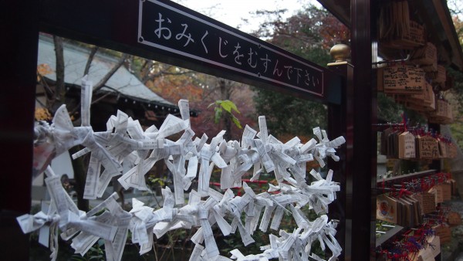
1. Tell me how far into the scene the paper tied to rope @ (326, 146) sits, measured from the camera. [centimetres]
Its depth is about 116 cm.
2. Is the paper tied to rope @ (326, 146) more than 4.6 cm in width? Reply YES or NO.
YES
